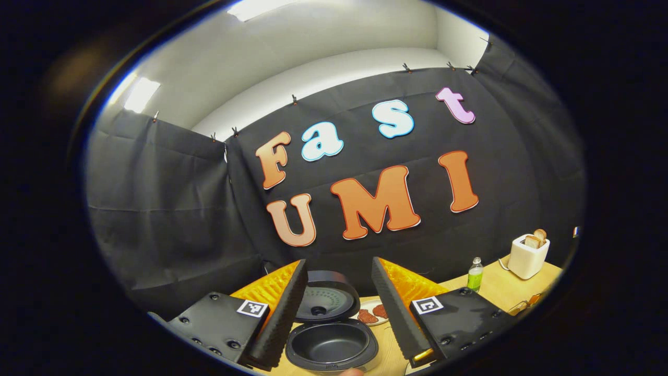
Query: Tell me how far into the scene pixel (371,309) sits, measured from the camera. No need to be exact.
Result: 50 cm.
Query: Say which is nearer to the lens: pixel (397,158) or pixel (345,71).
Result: Pixel (397,158).
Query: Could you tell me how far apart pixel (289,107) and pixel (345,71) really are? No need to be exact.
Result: 59 cm.
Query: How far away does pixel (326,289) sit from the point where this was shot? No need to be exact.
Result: 30 cm.
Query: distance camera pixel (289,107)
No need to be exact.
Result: 95 cm.
